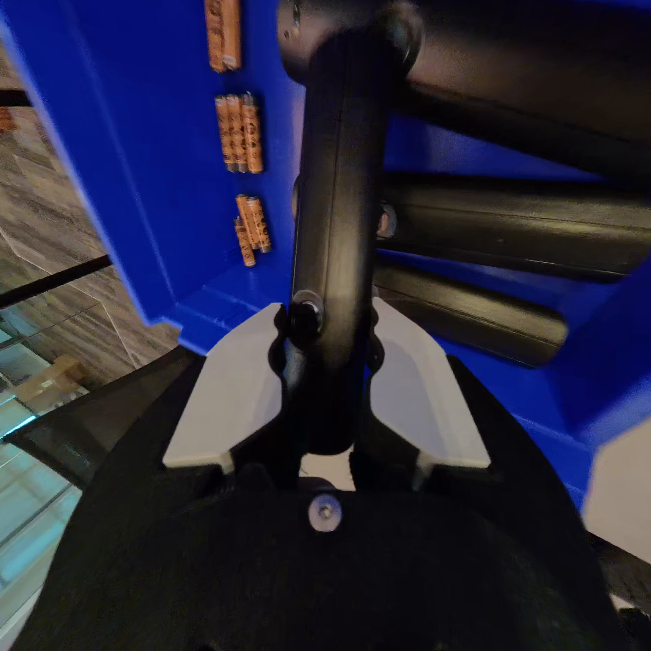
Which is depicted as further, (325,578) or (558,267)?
(558,267)

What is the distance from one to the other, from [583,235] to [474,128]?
6.8 cm

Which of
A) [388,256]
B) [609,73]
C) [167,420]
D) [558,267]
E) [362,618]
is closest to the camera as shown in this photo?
[362,618]

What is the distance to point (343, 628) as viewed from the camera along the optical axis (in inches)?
1.47

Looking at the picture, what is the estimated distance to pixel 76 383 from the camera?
4.54 meters

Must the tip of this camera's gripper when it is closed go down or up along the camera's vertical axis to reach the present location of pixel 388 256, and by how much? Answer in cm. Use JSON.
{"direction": "up", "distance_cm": 3.7}

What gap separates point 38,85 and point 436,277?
21.2 centimetres

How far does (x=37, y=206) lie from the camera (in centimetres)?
204.6

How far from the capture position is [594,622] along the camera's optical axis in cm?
4.0

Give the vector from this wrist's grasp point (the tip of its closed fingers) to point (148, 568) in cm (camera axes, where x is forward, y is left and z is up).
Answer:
(-10.0, 2.8, -4.8)

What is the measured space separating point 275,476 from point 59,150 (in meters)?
0.18

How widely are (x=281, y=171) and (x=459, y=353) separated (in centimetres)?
17.7

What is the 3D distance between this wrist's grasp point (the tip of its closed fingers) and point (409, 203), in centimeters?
7.1

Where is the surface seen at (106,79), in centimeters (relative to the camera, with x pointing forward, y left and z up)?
(13.2, 10.6, 11.9)

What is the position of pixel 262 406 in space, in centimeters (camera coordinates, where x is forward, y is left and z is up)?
(7.4, 1.7, -2.2)

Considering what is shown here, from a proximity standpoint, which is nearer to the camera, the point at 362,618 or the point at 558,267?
the point at 362,618

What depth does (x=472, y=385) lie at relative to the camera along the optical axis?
8.0cm

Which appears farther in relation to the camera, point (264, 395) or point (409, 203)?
point (409, 203)

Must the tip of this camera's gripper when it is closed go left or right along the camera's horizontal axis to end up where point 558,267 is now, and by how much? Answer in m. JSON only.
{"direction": "right", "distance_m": 0.113}

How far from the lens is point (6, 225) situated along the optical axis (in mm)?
2555

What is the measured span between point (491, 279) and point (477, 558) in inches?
6.39

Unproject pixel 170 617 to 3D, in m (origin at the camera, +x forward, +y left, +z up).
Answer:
(0.038, 0.022, -0.041)

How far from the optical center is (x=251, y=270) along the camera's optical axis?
0.820 ft

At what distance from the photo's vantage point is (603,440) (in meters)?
0.14

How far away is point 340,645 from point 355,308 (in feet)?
0.31

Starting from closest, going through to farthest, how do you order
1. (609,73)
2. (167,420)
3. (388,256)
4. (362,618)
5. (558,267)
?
(362,618), (167,420), (609,73), (558,267), (388,256)

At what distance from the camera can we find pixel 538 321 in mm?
154
